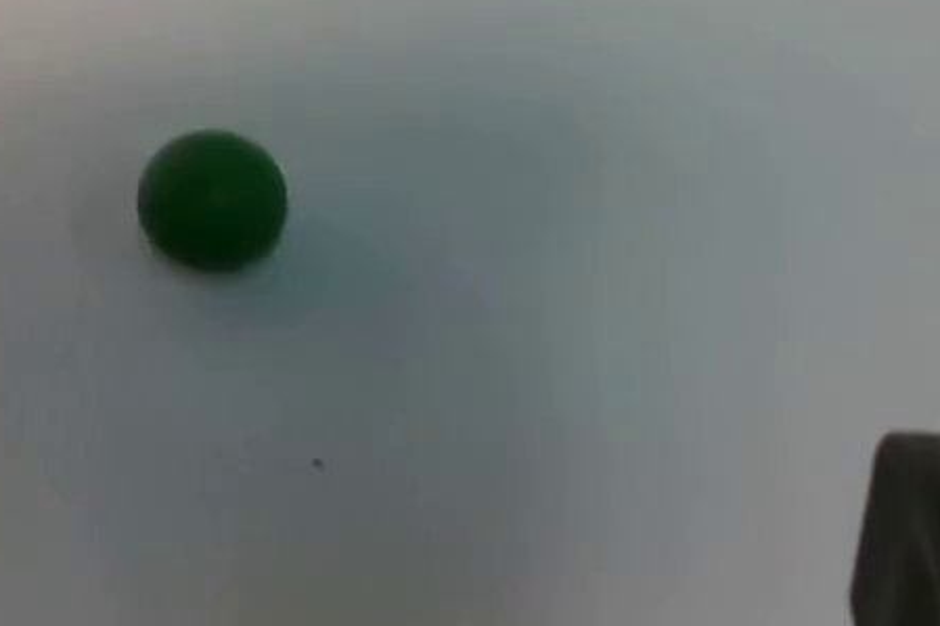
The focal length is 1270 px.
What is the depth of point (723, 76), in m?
0.439
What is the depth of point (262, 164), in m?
0.385
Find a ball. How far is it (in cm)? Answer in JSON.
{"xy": [210, 191], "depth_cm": 37.4}
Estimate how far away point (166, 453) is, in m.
0.373
